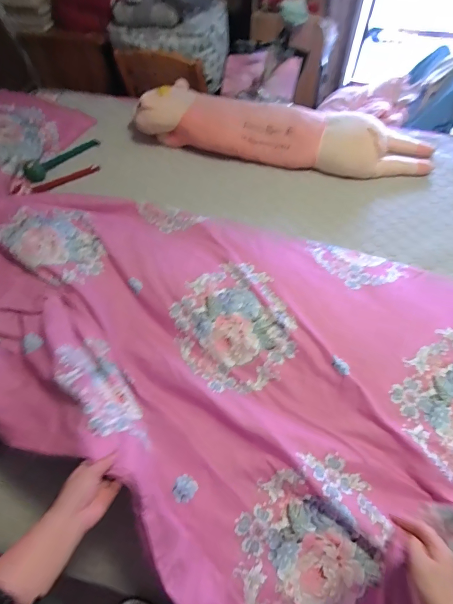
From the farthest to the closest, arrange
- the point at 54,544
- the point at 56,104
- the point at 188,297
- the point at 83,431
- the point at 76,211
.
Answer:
the point at 56,104 → the point at 76,211 → the point at 188,297 → the point at 83,431 → the point at 54,544

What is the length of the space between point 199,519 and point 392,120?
1702 mm

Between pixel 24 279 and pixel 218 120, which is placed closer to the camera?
pixel 24 279

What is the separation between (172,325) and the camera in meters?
0.959

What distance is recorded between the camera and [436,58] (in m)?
1.667

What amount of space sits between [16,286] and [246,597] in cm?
91.4

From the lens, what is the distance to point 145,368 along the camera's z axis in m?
0.894

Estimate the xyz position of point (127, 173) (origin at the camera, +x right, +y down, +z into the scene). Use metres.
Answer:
(-0.391, -0.505, 1.349)

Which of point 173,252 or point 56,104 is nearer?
point 173,252

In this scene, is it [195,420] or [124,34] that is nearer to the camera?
[195,420]

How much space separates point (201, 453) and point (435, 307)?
71.8cm

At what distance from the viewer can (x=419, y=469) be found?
72.4 cm

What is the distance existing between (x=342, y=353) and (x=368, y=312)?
14.9 cm

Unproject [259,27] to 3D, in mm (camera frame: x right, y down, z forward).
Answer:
(154, -1278, 1593)

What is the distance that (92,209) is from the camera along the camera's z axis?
1.131m

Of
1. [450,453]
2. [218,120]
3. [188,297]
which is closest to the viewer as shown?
[450,453]

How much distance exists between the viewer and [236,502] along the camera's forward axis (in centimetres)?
75.2

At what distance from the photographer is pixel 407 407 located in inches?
31.26

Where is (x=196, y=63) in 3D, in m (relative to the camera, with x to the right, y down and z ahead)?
(-0.133, -1.052, 1.511)

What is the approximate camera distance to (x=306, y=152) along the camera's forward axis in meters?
1.285

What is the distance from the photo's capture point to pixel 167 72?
1.569 meters

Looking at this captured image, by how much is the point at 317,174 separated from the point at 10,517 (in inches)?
56.05

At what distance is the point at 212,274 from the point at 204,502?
57.3 cm
